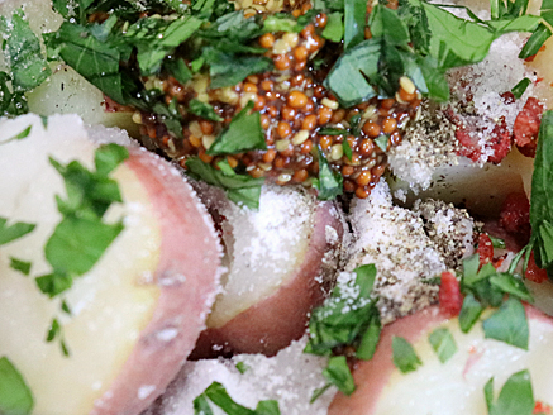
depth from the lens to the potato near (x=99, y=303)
approximately 187 millimetres

